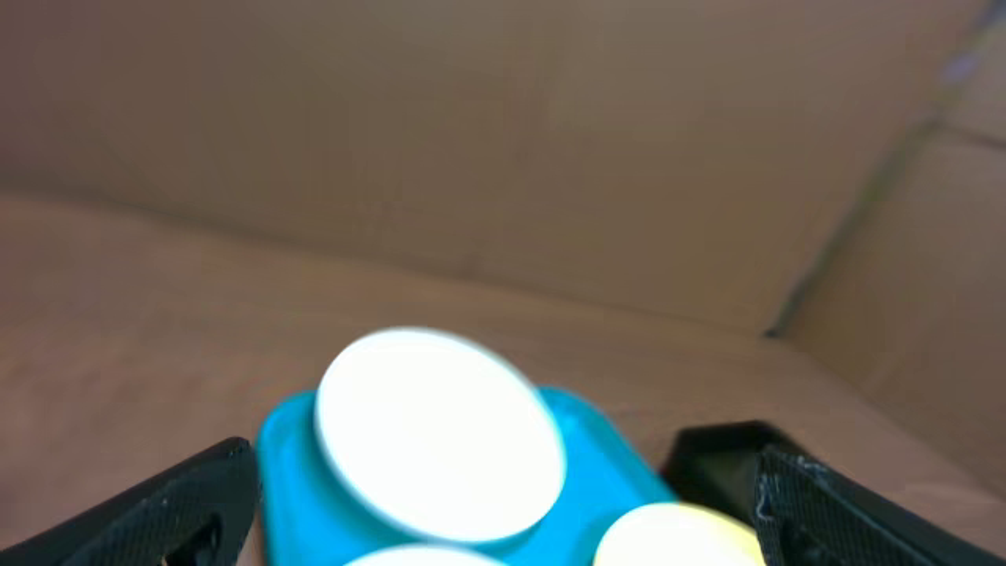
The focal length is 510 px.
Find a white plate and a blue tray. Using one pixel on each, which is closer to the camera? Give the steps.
White plate: at (442, 441), depth: about 37.7 cm
Blue tray: at (323, 532), depth: about 28.7 cm
Depths: 28.7 < 37.7
Closer: blue tray
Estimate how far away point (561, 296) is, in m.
0.783
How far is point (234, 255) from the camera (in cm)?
52.6
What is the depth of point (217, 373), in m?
0.369
